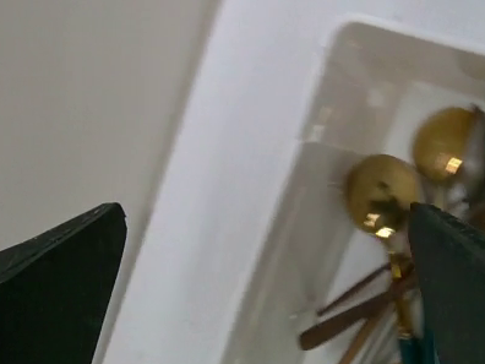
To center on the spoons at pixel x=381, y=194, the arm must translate right.
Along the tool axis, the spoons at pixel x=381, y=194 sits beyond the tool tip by 61 millimetres.
